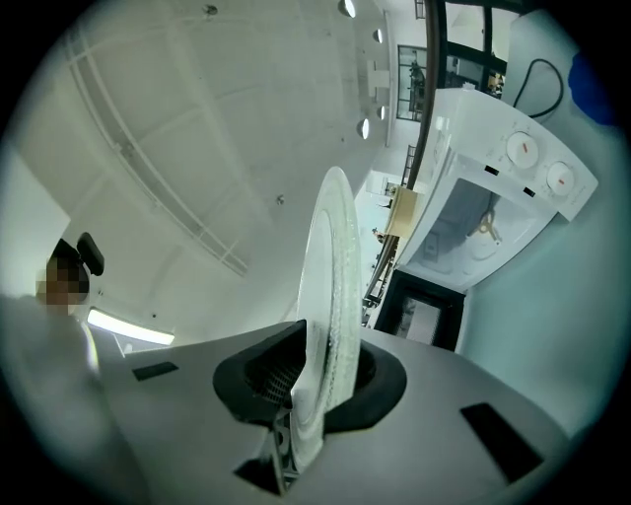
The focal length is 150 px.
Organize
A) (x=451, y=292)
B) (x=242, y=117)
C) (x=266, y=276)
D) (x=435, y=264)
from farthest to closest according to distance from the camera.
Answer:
(x=266, y=276) → (x=242, y=117) → (x=435, y=264) → (x=451, y=292)

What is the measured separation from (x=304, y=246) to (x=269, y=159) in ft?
6.206

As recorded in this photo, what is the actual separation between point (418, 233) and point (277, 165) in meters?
3.172

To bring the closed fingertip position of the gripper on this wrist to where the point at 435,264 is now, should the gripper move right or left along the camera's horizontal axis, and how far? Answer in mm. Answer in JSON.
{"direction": "right", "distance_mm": 379}

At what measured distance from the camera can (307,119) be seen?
2772 mm

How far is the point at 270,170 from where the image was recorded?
8.912 ft

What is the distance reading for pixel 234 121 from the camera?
70.78 inches

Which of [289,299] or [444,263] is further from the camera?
[289,299]

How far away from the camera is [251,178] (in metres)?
2.486

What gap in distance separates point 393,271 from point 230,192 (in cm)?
272.6

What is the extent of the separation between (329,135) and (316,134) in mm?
474

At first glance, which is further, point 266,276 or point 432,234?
point 266,276

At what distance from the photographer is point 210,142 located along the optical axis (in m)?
1.675

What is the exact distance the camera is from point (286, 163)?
2.910 metres

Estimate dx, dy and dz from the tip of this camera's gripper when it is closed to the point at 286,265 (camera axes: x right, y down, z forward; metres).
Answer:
(-0.597, 0.319, 2.920)

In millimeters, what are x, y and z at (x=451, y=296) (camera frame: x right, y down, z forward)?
(385, 138, 326)

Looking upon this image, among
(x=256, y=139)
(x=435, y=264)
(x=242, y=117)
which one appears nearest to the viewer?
(x=435, y=264)

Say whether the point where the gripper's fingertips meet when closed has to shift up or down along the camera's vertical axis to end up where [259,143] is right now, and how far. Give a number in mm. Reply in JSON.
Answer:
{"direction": "up", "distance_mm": 1971}

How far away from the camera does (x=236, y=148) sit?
2.038m

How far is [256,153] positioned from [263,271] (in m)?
2.327

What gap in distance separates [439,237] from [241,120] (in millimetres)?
3025

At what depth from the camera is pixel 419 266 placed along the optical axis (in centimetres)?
37.9

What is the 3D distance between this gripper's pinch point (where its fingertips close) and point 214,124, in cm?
284.3

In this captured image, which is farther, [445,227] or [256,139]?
[256,139]

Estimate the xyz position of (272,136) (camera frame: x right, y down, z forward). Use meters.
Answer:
(-0.833, -2.153, 2.436)

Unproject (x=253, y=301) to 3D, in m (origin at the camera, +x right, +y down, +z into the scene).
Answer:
(-1.292, 1.121, 2.891)

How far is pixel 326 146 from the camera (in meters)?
3.467
